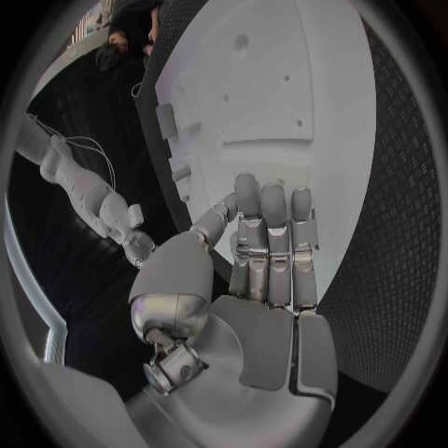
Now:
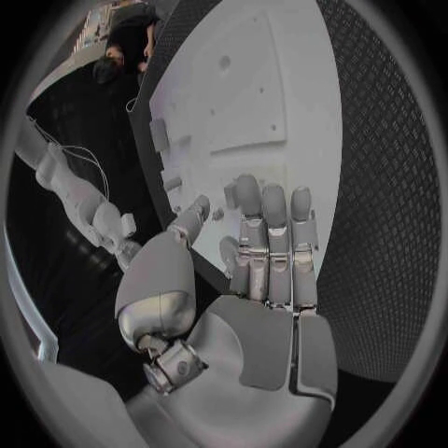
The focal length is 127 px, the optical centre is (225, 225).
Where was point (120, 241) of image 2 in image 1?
[128, 232]
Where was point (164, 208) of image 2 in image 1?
[173, 197]
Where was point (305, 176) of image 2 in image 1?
[330, 182]
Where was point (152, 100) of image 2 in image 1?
[158, 84]
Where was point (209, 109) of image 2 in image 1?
[223, 95]
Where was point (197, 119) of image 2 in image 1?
[208, 106]
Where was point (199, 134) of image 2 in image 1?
[210, 122]
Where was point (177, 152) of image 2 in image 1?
[186, 140]
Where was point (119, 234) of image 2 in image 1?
[126, 225]
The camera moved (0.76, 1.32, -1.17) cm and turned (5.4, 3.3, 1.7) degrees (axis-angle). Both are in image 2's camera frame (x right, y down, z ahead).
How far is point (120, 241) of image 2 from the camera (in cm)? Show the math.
Same point in image 1: (128, 232)
Lens distortion: too large to triangulate
Estimated depth ≈ 26.7 cm
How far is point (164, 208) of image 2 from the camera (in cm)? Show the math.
Same point in image 1: (173, 197)
Lens distortion: too large to triangulate
Estimated depth ≈ 42.5 cm
